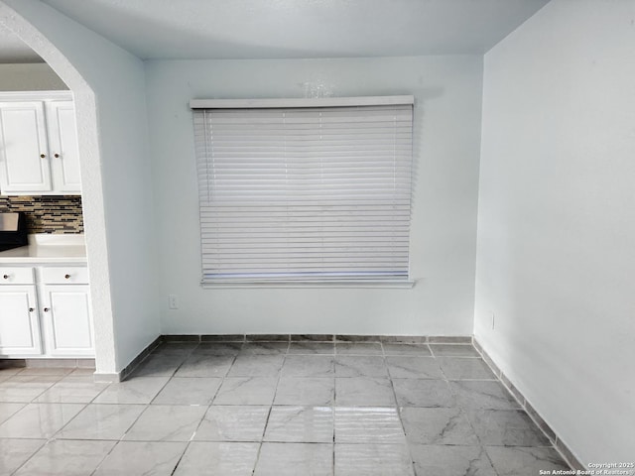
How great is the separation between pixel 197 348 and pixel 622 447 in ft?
9.74

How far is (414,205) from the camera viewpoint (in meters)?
3.38

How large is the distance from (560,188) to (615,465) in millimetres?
1317

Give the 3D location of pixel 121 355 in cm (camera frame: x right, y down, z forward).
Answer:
(-147, 88, 294)

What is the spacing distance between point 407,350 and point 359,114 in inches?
80.8

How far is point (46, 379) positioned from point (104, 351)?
563 millimetres

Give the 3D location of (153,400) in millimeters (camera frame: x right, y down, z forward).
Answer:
(-1115, 1102, 2668)

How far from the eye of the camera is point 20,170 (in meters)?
3.10

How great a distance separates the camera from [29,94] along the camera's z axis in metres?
2.98

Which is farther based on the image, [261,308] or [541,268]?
[261,308]

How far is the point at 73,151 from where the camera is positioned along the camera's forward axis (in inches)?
120

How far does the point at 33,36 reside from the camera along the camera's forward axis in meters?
2.24

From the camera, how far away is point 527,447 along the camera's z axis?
2.14 meters

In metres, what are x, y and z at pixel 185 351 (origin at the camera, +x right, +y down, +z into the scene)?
(-1.15, 0.99, 3.42)

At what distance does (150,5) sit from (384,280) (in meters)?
2.61

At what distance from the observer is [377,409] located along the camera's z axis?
2527 millimetres

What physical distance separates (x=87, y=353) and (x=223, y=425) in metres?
1.41

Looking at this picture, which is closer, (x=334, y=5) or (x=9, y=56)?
(x=334, y=5)

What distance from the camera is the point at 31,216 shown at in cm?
352

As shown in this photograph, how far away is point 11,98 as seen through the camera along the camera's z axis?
3.00 m
